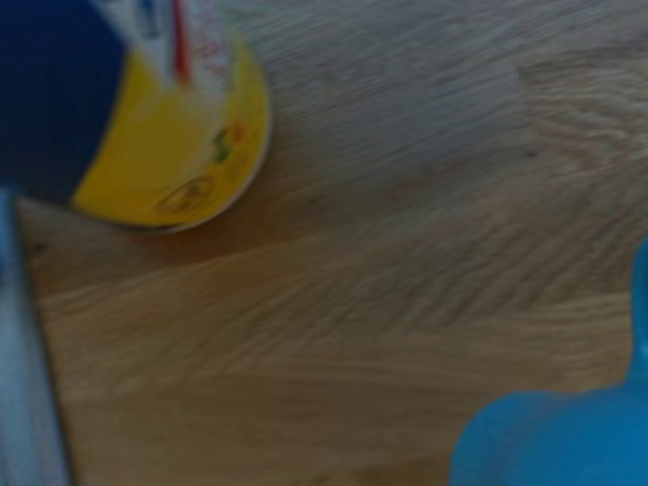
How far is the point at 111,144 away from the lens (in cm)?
17.1

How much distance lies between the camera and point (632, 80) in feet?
0.822

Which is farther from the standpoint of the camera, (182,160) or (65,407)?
(65,407)

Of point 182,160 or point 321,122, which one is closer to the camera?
point 182,160

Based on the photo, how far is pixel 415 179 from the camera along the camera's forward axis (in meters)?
0.259

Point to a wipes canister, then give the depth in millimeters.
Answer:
(173, 132), 188 millimeters

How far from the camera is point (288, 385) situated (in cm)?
25.7

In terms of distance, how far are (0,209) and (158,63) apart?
0.500ft

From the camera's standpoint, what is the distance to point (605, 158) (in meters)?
0.250

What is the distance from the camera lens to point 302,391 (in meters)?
0.256

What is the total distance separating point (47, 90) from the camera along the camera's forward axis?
142mm

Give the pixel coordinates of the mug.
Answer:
[556,435]

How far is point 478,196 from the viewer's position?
255mm

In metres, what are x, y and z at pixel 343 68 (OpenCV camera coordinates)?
(0.005, -0.078, 0.266)

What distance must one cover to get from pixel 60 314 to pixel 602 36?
0.856 ft

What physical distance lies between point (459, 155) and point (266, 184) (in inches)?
3.30

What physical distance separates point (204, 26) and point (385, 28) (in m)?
0.102

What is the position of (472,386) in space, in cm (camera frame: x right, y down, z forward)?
(5.7, 5.7, 24.8)
